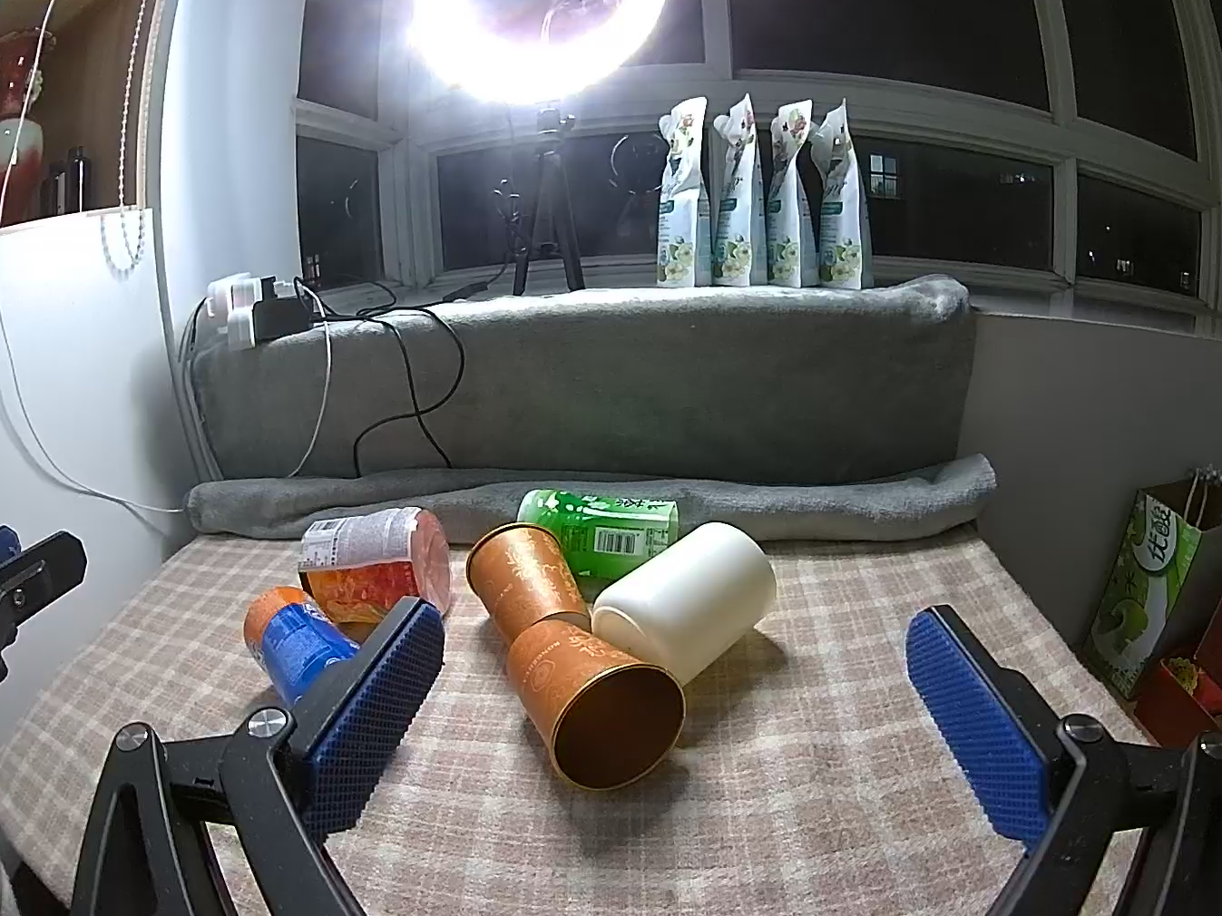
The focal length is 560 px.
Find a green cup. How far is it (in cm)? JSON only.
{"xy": [604, 534], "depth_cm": 40.0}
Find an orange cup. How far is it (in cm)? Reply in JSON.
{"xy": [604, 711], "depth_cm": 28.5}
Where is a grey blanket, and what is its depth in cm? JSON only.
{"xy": [906, 506], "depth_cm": 43.5}
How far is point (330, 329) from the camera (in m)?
0.476
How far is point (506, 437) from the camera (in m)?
0.499
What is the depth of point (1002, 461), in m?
0.493
